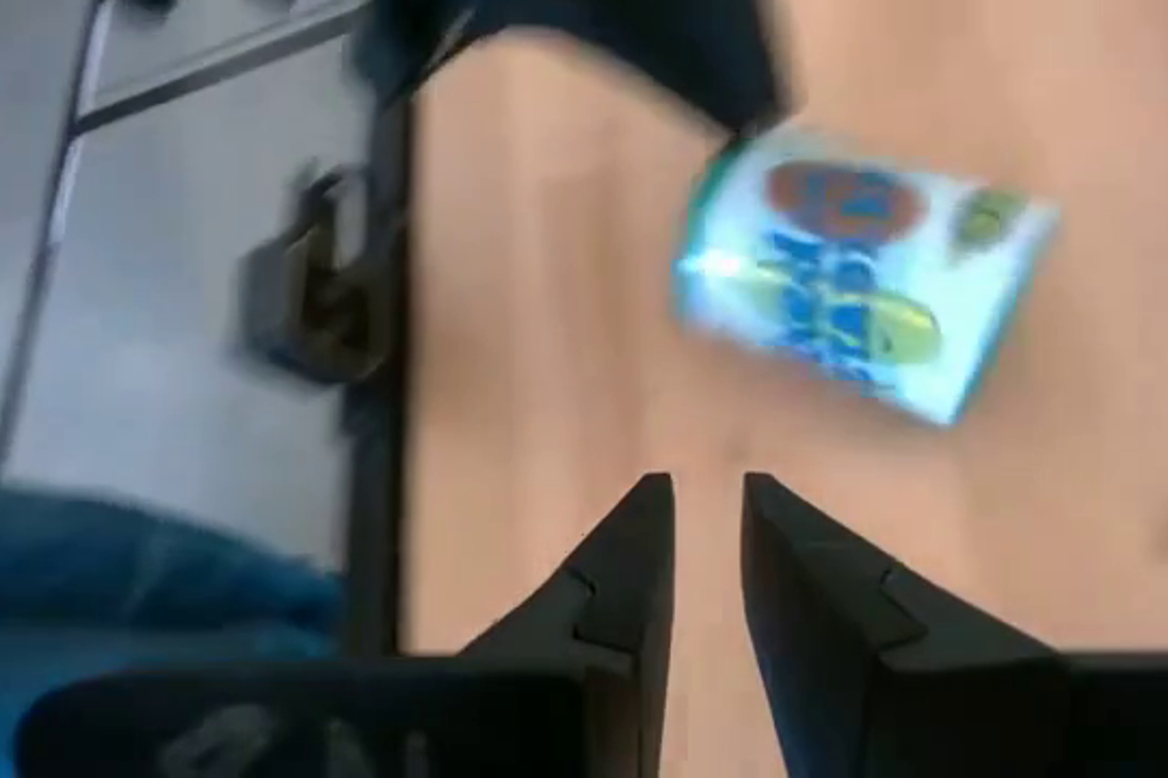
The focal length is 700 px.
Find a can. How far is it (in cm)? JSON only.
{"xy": [853, 266], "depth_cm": 16.8}
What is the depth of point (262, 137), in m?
1.405
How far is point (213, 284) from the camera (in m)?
1.315
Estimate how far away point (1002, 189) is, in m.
0.225
